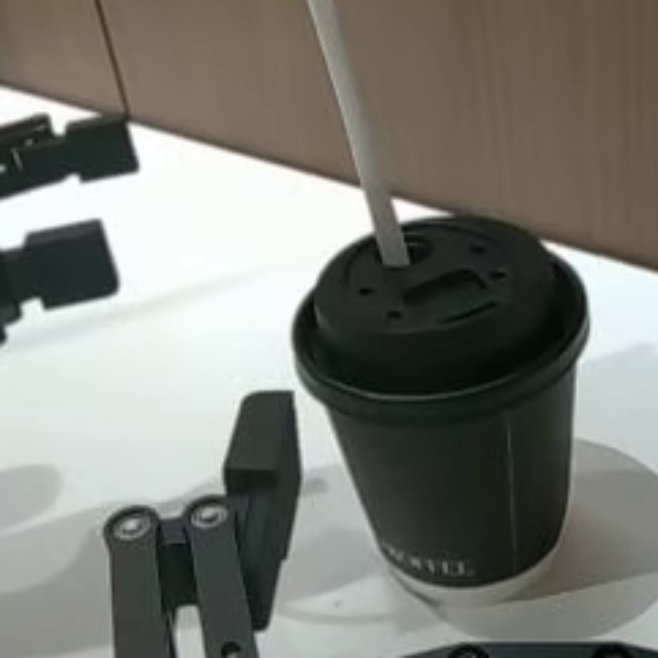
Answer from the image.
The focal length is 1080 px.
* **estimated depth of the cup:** 11.5 inches
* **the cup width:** 3.1 inches
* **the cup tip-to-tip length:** 4.5 inches
